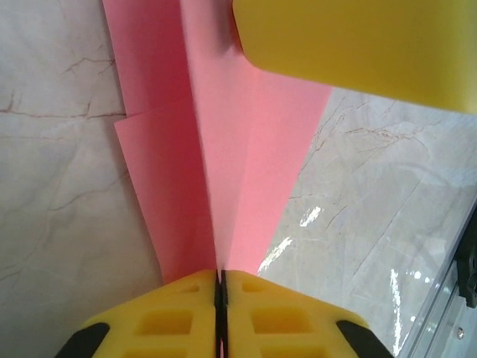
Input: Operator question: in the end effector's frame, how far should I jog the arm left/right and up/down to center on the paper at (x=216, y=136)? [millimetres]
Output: left 1 mm, up 39 mm
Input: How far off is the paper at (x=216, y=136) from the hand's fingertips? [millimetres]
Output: 43 mm
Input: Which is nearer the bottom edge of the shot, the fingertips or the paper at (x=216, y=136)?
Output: the fingertips
